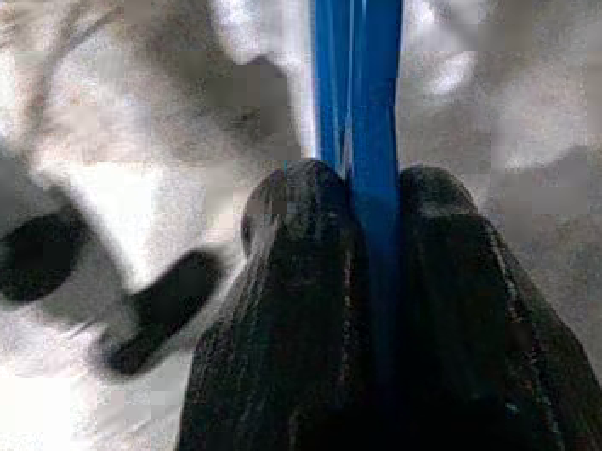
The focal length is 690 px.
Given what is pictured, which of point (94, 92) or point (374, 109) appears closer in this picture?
point (374, 109)

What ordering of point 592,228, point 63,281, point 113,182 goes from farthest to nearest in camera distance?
point 113,182, point 592,228, point 63,281

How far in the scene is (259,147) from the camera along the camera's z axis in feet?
2.73

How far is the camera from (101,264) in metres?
0.53

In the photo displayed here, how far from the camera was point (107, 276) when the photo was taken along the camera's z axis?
55.4 cm

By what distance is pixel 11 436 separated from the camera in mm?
777

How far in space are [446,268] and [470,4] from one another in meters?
0.85

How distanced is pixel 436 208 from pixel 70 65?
0.95 meters

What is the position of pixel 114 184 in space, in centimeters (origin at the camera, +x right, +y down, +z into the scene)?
(-23.2, -5.2, 86.1)

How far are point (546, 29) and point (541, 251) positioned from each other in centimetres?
28.8

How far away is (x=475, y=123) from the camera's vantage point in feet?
2.58

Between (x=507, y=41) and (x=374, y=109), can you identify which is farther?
(x=507, y=41)

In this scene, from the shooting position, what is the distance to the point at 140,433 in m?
0.74

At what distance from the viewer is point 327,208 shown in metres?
0.08

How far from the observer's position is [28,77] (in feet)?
3.13

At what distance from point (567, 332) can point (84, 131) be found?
899 mm

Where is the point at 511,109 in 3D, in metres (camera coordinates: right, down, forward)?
(0.243, -0.134, 0.784)

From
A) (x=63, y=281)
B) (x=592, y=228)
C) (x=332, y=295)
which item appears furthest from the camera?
(x=592, y=228)

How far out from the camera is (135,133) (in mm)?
882

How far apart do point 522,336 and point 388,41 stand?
0.03 metres

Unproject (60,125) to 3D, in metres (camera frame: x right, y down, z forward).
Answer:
(-0.319, -0.134, 0.912)

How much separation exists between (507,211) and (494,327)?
70.2cm

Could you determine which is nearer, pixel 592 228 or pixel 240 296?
pixel 240 296
